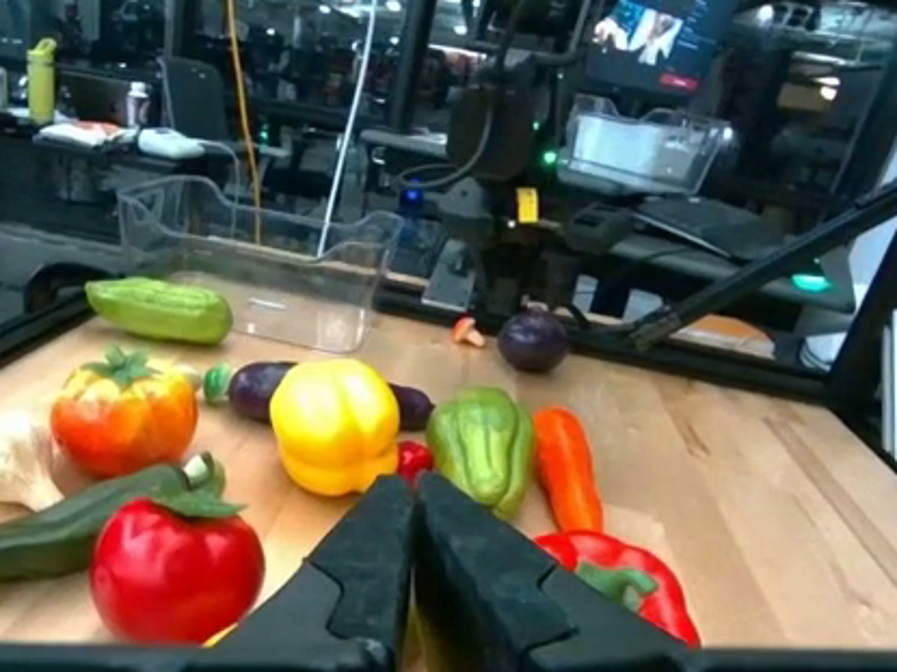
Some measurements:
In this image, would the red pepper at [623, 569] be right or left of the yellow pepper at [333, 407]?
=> Right.
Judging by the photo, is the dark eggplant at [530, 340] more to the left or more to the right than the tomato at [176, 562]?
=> Right.
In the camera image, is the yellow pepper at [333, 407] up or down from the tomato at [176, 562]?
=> Up.
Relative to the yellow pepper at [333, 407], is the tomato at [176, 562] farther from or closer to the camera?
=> Closer.
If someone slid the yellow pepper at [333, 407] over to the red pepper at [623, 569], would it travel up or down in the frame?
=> Down.
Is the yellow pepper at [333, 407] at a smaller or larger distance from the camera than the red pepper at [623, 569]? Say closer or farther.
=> Farther.
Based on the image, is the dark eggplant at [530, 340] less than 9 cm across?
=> Yep.
